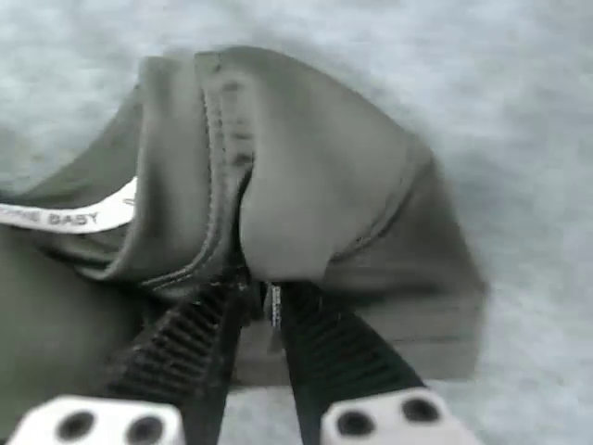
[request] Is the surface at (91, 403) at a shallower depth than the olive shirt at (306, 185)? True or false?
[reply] true
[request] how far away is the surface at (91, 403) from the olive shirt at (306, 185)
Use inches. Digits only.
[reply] 2.8
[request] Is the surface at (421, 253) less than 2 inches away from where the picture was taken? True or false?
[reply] false
